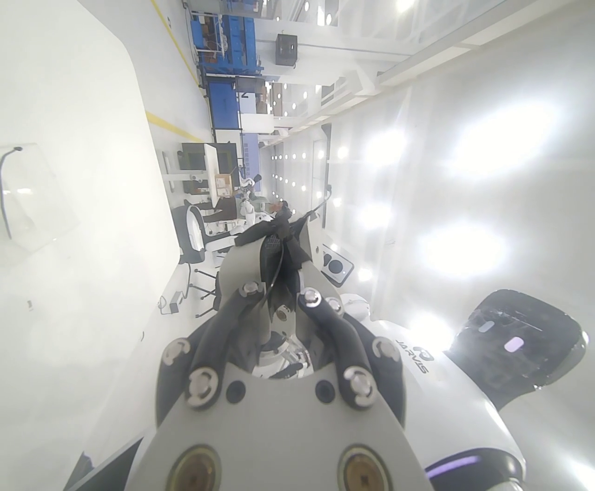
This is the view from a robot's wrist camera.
Does the camera see pixel [131, 428] at a greater distance than pixel [441, 155]? Write 1 for yes and 0 for no.
Answer: 0
3.2 m: is pixel [196, 52] farther than that from the camera? Write 1 for yes and 0 for no.
Answer: 1
Can you tell how far pixel [47, 62] is from the camera? Answer in m. Tell me briefly.
Answer: Estimated at 0.26 m.
What's the straight distance from pixel [441, 155] over to pixel [439, 227]? Answer in m. Answer in a sentence.
Answer: I'd say 0.98 m.
Give the depth of pixel [413, 15] relative to the camera. Answer in m. Answer in a sentence.
Answer: I'd say 3.18 m.
Tell me the distance between the camera and pixel [439, 227]. Answer in m. Answer in a sentence.
Answer: It's 2.96 m away.
Depth to pixel [509, 269], please. Answer in m. Answer in a sentence.
Answer: It's about 2.17 m away.
